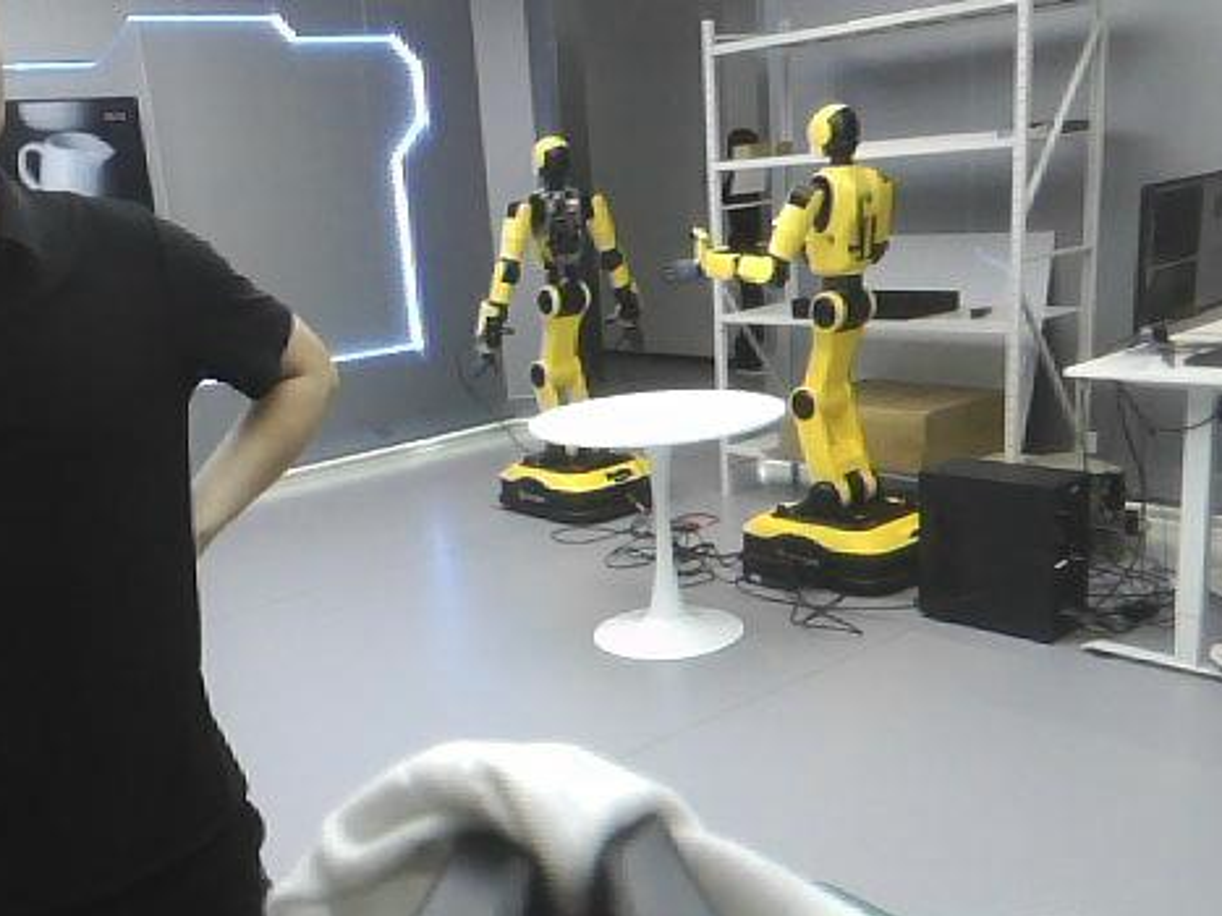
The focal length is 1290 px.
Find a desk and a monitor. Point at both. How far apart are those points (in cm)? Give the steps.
Desk: pixel (1202, 367), depth ≈ 316.1 cm
Monitor: pixel (1189, 242), depth ≈ 324.7 cm
Offset across the image ≈ 32.6 cm
Depth offset = 324.7 − 316.1 = 8.6 cm
Total distance = √(offset across the image² + depth offset²) = √(32.6² + 8.6²) = 33.7 cm
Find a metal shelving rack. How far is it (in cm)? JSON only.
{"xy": [707, 155], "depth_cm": 508.6}
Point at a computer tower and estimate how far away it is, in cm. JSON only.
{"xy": [1006, 543], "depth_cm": 386.4}
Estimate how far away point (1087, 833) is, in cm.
279.6
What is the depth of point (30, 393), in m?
0.99
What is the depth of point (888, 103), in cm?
486.6
